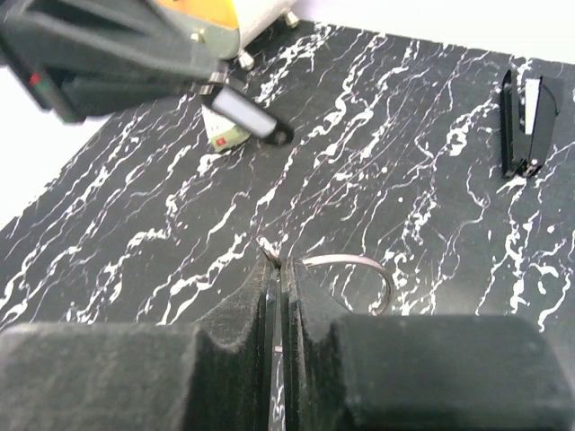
The picture puts point (441, 162) at a depth of 0.436 m.
The estimated distance from point (531, 377) to point (551, 57) is 0.609 m.
As the crow flies, point (185, 209) to point (478, 129) is 0.403 m.
